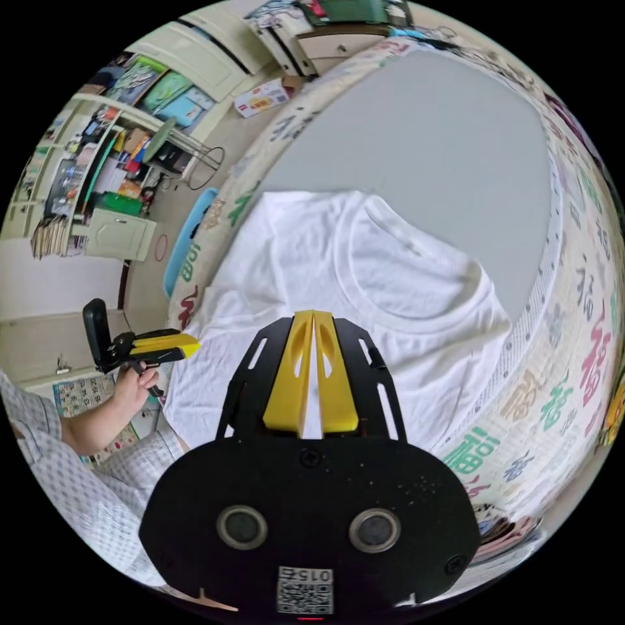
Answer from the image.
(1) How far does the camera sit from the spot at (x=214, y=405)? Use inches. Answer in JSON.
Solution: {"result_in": 14}
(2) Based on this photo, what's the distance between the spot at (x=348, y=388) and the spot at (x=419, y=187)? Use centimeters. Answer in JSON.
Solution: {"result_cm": 29}
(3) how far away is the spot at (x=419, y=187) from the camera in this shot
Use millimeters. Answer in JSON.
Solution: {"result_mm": 198}
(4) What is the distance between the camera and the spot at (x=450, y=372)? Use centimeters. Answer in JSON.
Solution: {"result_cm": 20}
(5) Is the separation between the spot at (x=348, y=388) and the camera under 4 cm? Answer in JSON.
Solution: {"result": false}
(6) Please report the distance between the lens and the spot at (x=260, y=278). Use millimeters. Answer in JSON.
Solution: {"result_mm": 277}
